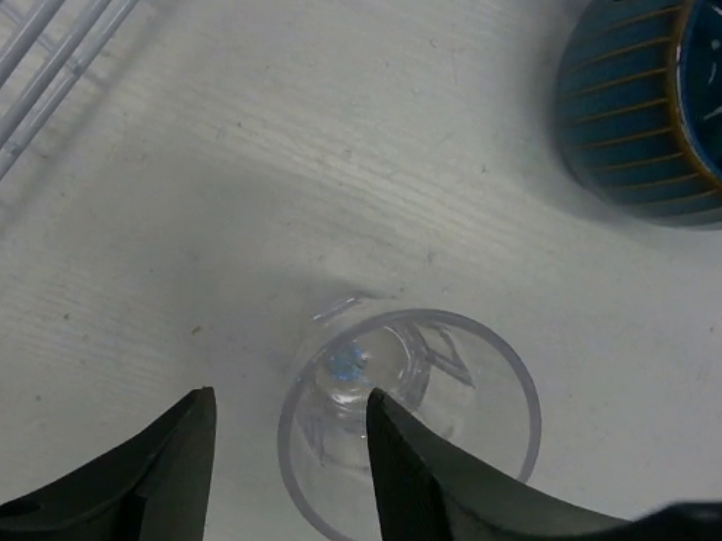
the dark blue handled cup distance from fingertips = 118 millimeters
